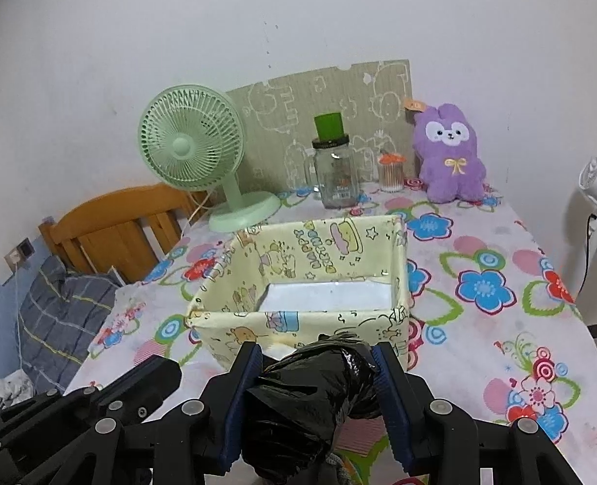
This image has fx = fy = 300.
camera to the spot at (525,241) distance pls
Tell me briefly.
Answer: Maybe 375 mm.
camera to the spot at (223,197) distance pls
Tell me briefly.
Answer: Maybe 806 mm.
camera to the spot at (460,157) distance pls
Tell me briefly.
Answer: Maybe 497 mm.
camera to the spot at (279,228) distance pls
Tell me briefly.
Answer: Maybe 362 mm.
